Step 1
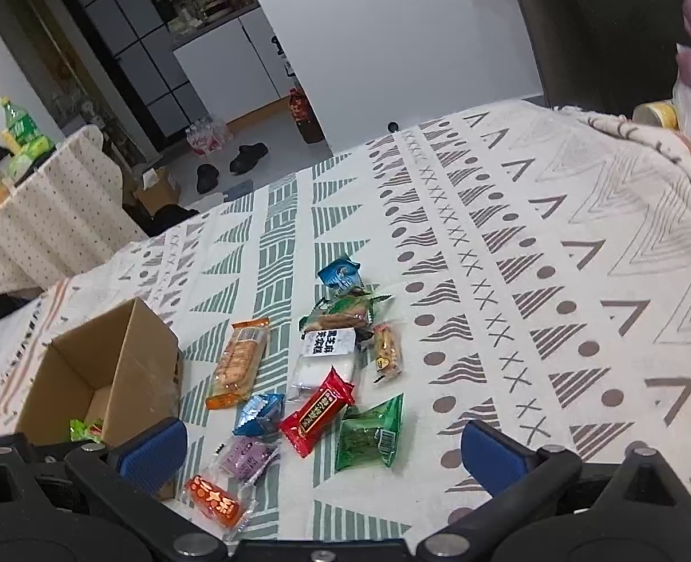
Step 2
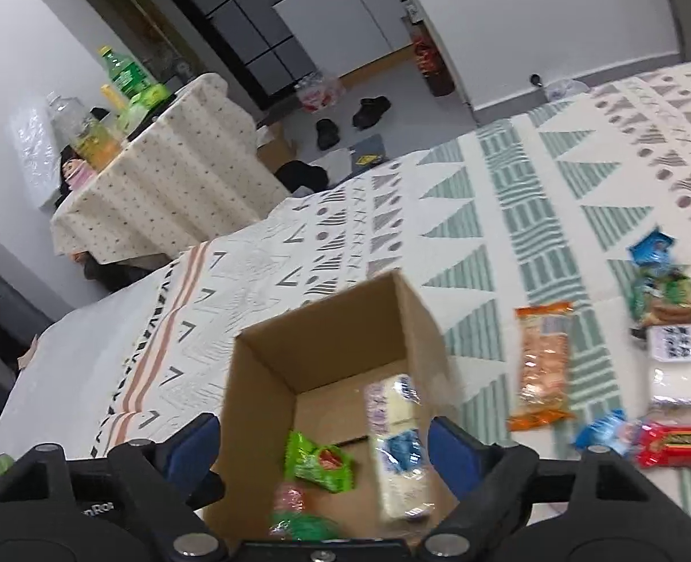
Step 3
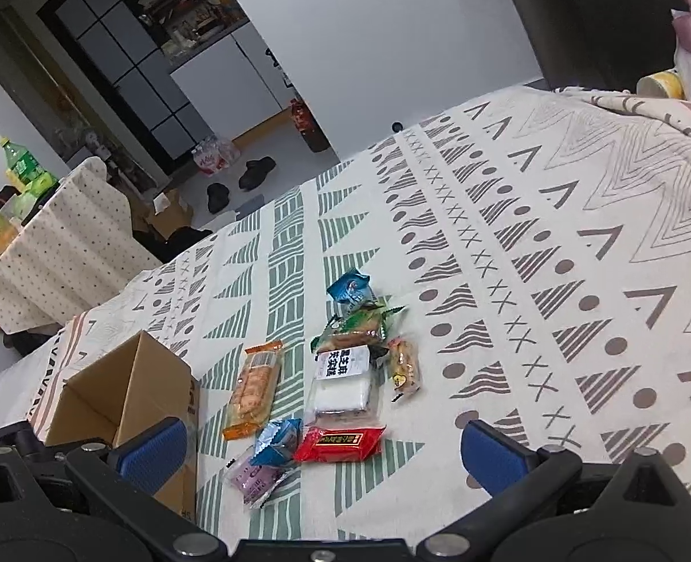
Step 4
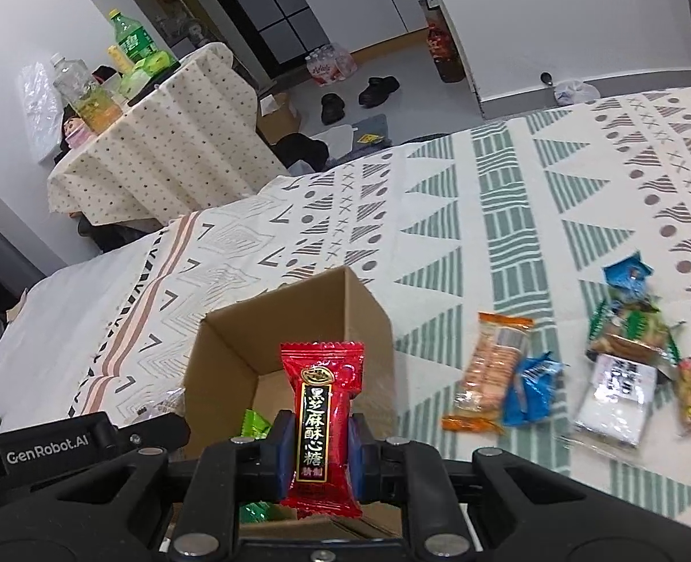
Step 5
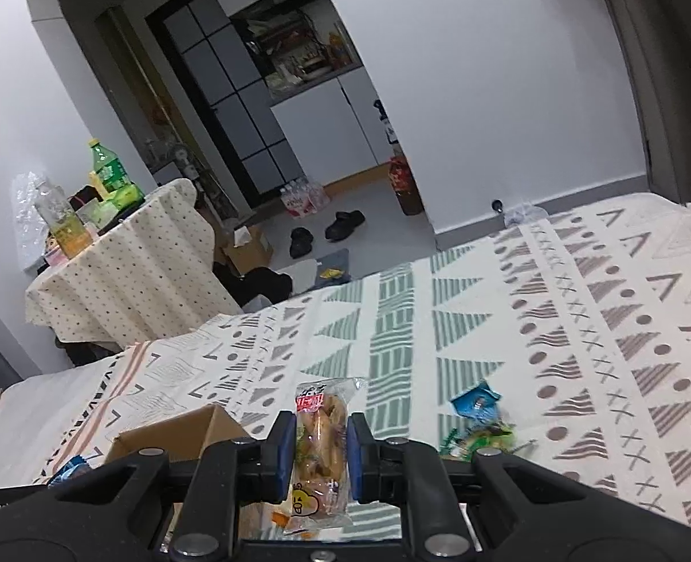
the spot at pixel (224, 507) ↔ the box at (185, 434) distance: 0.376 meters
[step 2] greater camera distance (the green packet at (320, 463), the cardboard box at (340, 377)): the cardboard box
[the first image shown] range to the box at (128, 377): 0.340 meters
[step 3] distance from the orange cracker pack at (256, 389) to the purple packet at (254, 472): 0.093 meters
